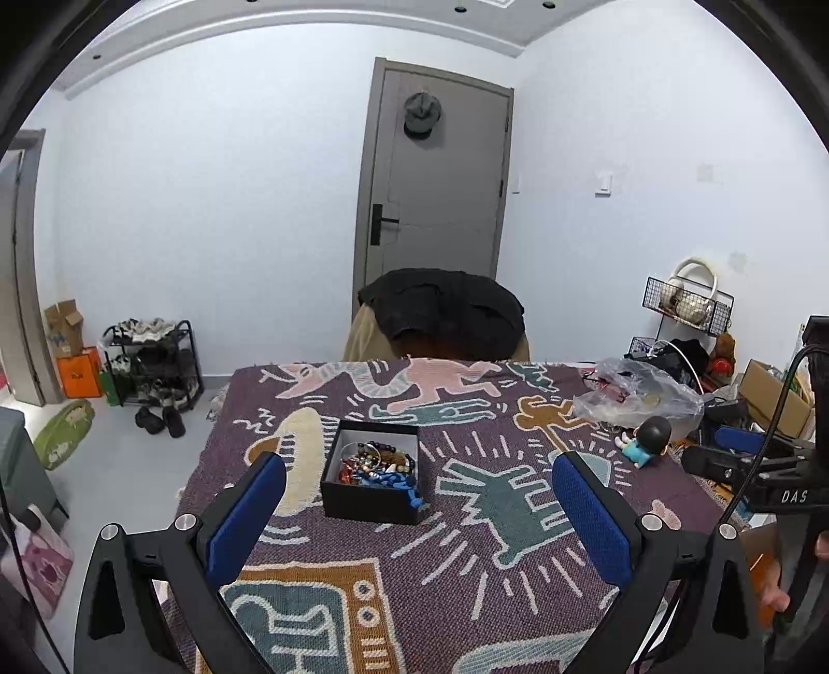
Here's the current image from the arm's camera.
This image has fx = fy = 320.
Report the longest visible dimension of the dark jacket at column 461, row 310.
Around 49.7 cm.
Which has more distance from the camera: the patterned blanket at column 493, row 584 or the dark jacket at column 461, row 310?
The dark jacket.
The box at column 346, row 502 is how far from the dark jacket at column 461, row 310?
Around 69.6 cm.
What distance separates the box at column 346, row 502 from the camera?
Around 31.2 cm.
